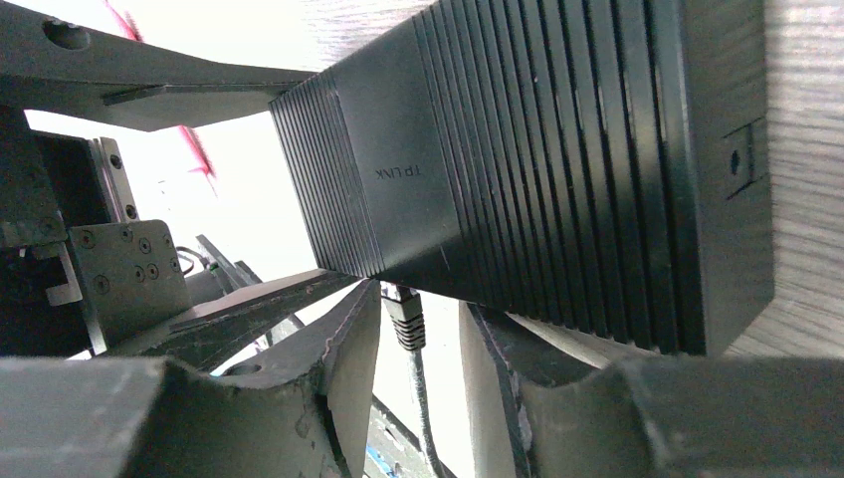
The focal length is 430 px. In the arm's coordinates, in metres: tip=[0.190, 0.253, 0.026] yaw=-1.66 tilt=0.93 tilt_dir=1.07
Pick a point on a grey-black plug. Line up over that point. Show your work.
Grey-black plug: pixel (403, 313)
Spot straight below the gripper: (415, 289)
Gap right in the image: about 0.002 m
Gap up in the image: about -0.006 m
Image right, in the arm's axes = (cos(yaw), sin(yaw)) = (cos(-1.66), sin(-1.66)) = (-0.089, -0.996)
Image up, in the arm's axes = (-sin(yaw), cos(yaw)) = (0.996, -0.089)
Move = gap right * image right + gap up * image up = 0.002 * (-0.089, -0.996) + (-0.006) * (0.996, -0.089) = (-0.006, -0.001) m
Target = tip + move = (0.190, 0.253) + (-0.006, -0.001) = (0.184, 0.252) m
Length of the move = sqrt((-0.006)^2 + (-0.001)^2) = 0.006 m
Lined up to begin with (within 0.02 m)? 0.006 < 0.02, so yes
